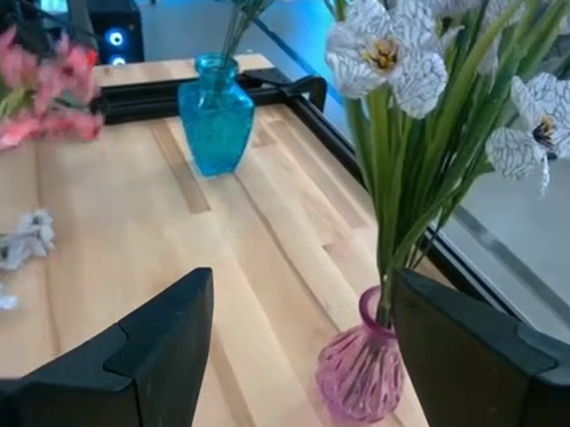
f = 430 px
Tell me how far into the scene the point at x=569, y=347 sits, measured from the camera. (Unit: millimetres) Roughly 69 mm.
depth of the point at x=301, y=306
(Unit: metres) Roughly 0.382 m.
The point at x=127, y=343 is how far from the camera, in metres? I'd say 0.065 m.
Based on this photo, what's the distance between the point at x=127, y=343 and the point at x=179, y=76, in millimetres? roughly 675 mm
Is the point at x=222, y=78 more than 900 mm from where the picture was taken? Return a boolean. false
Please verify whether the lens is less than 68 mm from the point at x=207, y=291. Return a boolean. false
